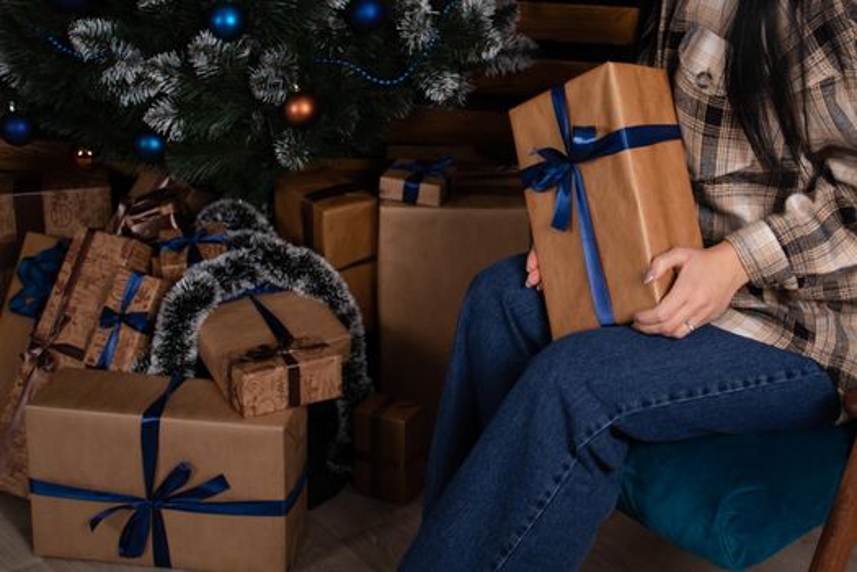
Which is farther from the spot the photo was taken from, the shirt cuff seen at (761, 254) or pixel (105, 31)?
Pixel (105, 31) sits farther back.
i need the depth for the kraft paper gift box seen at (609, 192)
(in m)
That's 1.938 m.
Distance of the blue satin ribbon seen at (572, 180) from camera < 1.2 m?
Nope
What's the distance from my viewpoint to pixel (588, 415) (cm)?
Close to 183.0 cm.
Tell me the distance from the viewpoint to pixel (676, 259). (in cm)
About 188.3 cm from the camera.
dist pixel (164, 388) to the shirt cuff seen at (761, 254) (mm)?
It comes to 1025 mm.
